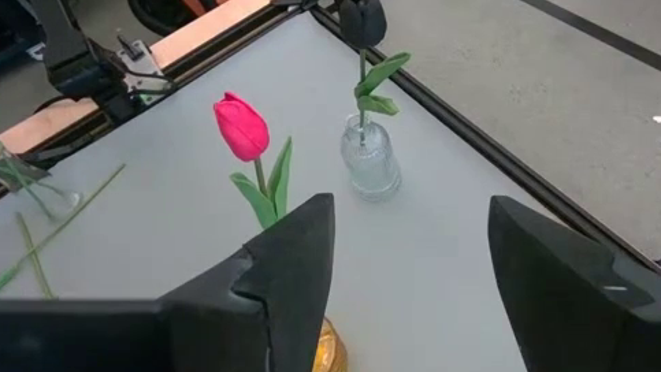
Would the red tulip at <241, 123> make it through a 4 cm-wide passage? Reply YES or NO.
YES
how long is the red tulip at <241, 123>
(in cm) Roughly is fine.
The actual length of the red tulip at <241, 123> is close to 4 cm.
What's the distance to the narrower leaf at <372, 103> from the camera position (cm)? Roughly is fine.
The narrower leaf at <372, 103> is at a depth of 40 cm.
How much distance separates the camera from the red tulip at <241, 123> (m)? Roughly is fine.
The red tulip at <241, 123> appears at a camera distance of 0.28 m.
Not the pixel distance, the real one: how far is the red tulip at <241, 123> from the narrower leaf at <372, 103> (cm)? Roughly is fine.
The narrower leaf at <372, 103> lies at a distance from the red tulip at <241, 123> of about 15 cm.
